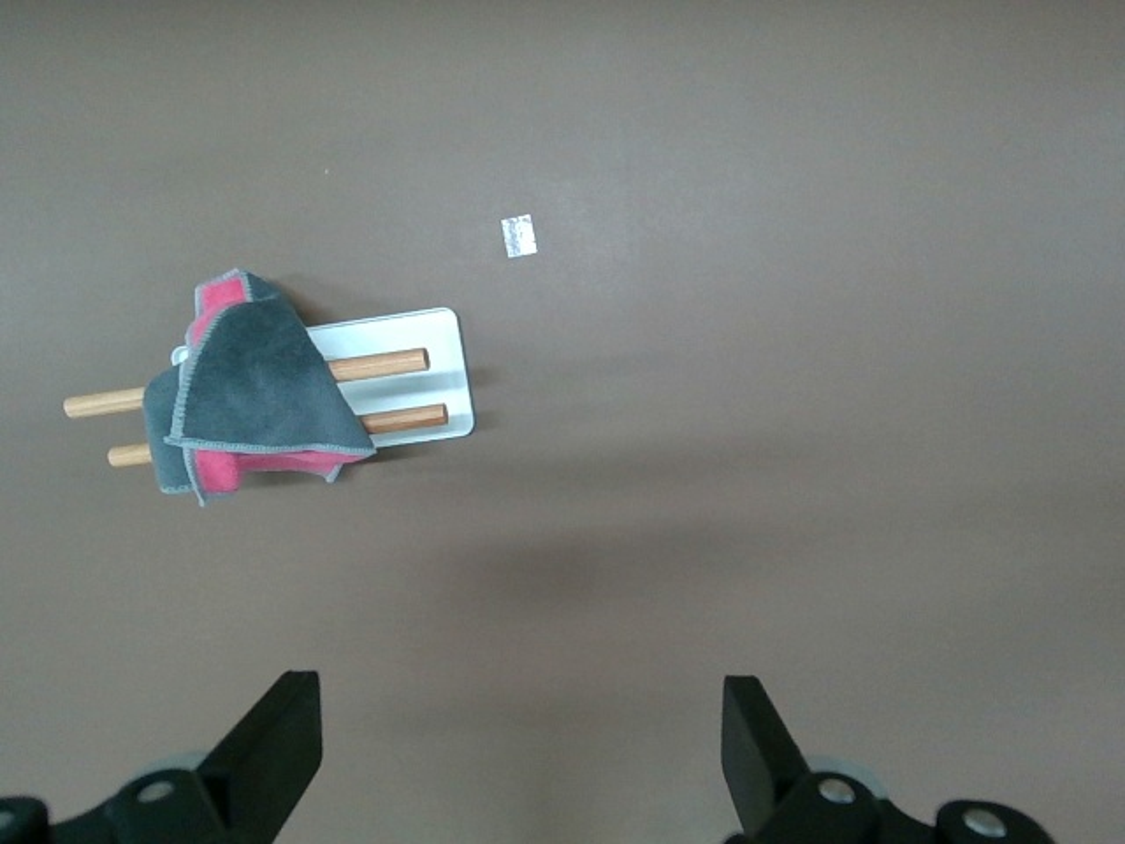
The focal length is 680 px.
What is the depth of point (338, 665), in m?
0.60
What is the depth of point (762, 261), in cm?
54.1
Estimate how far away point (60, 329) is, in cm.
56.2
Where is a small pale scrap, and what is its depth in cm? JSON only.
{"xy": [517, 227], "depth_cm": 54.2}
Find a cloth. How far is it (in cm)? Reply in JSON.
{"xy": [252, 403], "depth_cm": 42.4}
